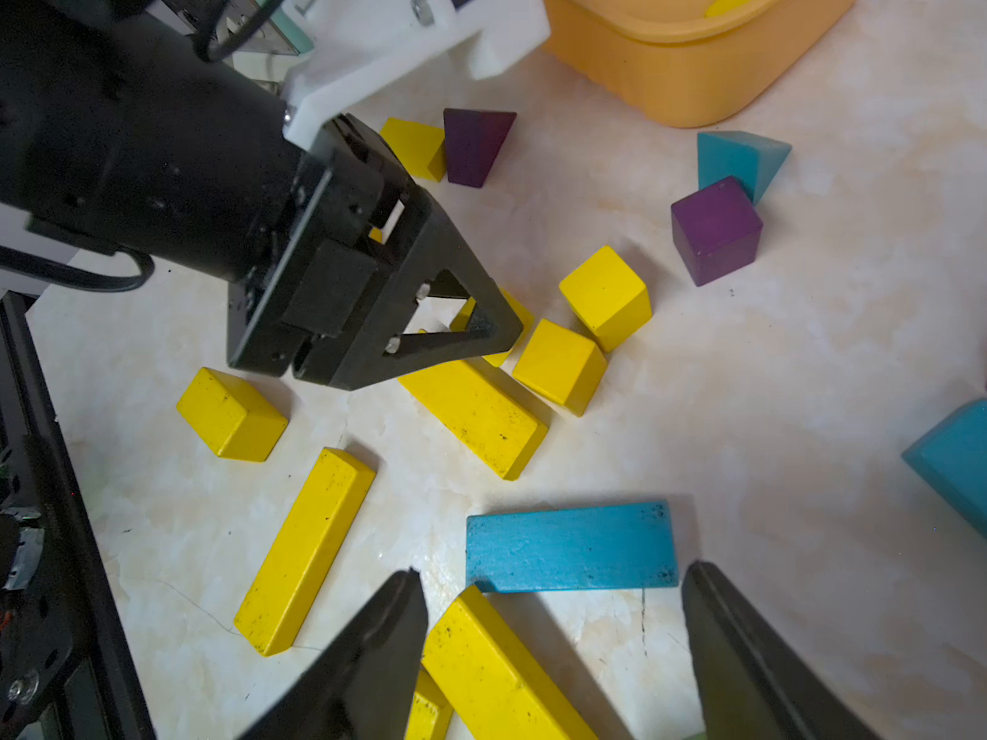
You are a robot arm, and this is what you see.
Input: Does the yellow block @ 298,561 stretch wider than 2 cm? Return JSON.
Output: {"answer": true}
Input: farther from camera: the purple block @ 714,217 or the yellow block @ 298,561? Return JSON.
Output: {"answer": "yellow block"}
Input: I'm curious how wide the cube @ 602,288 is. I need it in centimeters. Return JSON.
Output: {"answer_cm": 3.1}
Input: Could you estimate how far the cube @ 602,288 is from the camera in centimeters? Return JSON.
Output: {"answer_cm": 18.8}
